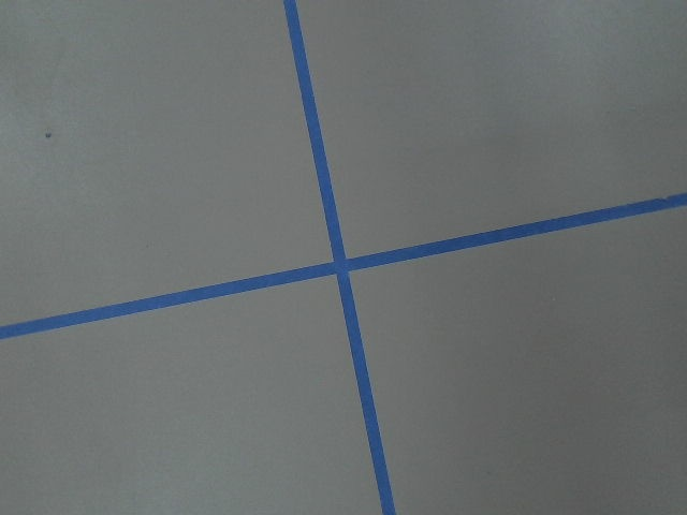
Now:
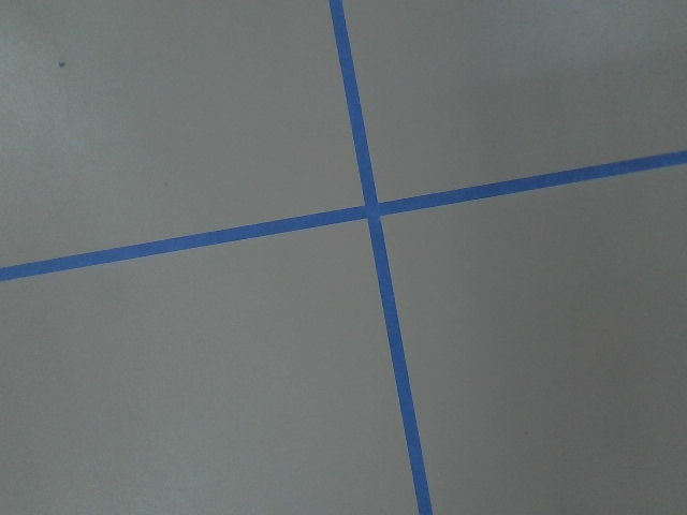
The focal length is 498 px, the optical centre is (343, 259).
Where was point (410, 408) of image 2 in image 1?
[381, 451]
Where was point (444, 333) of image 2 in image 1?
[411, 379]
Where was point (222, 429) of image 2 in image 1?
[205, 475]
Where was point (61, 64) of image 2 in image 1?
[48, 135]
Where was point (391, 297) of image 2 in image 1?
[360, 347]
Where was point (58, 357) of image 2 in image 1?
[49, 411]
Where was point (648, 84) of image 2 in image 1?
[595, 142]
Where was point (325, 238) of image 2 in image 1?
[298, 293]
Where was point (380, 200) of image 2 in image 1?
[348, 256]
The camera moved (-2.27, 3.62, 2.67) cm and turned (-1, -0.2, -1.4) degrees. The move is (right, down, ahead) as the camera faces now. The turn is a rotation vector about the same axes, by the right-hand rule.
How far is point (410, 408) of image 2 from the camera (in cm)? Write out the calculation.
Match in image 1: (381, 451)
Lens distortion: small
Corrected for the turn = (381, 451) rotated by (1, 0.2, 1.4) degrees = (378, 442)
Shift in y = 442 - 408 = 34 px
Pixels from centre = 442 - 259 = 183 px
Depth = (focal length * move down - pixels from centre * move ahead) / shift = (498 * 3.62 - 183 * 2.67) / 34 = (1802.76 - 488.61) / 34 = 1314.15 / 34 = 38.7 cm
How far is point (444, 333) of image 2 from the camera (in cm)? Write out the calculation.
Match in image 1: (411, 379)
Lens distortion: small
Corrected for the turn = (411, 379) rotated by (1, 0.2, 1.4) degrees = (410, 372)
Shift in y = 372 - 333 = 39 px
Pixels from centre = 372 - 259 = 113 px
Depth = (focal length * move down - pixels from centre * move ahead) / shift = (498 * 3.62 - 113 * 2.67) / 39 = (1802.76 - 301.71) / 39 = 1501.05 / 39 = 38.5 cm
